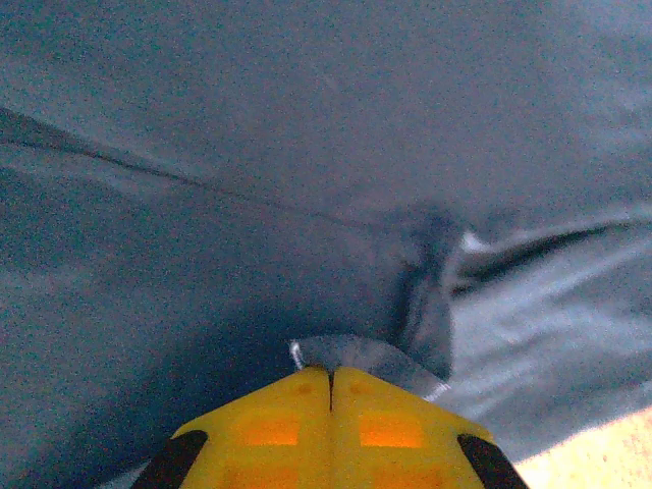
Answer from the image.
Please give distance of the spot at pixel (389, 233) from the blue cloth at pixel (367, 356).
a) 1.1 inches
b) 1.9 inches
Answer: b
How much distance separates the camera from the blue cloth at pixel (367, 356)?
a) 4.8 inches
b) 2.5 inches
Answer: a
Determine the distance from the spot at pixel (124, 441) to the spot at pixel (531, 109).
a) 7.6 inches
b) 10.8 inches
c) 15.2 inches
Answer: a
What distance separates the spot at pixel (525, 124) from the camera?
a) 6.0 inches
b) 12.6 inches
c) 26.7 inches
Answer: a
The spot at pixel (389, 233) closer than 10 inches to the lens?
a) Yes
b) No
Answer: a
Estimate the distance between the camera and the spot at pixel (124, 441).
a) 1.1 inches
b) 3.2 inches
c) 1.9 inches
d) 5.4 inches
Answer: d
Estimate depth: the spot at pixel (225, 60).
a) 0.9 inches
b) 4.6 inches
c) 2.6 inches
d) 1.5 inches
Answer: b
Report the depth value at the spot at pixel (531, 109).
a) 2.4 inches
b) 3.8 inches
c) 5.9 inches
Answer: c
